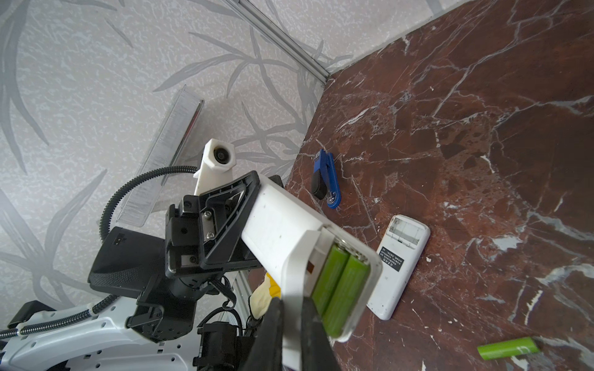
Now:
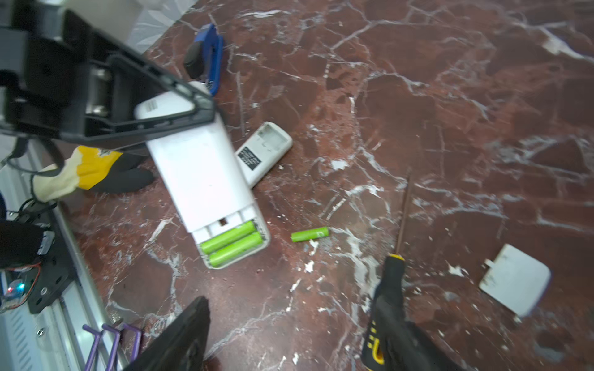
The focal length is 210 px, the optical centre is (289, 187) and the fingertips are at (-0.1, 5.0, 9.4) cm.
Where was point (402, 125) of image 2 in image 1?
[586, 164]
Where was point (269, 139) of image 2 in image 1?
[403, 232]
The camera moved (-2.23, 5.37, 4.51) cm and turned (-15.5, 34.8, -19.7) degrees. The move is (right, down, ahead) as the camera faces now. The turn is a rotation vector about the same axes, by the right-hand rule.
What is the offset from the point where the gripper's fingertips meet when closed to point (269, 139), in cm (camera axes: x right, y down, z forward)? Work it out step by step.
Same point in image 1: (403, 232)
Lens distortion: small, but non-square pixels can throw off triangulation
Depth: about 29.5 cm
Right of the camera: about -2.8 cm
Down from the camera: about -6.3 cm
From the fingertips = (right, down, depth) - fingertips = (-2.8, -6.3, 29.5) - (-0.1, 5.0, 9.4) = (-2.7, -11.3, 20.1) cm
Would closing now pinch that exact spot? no
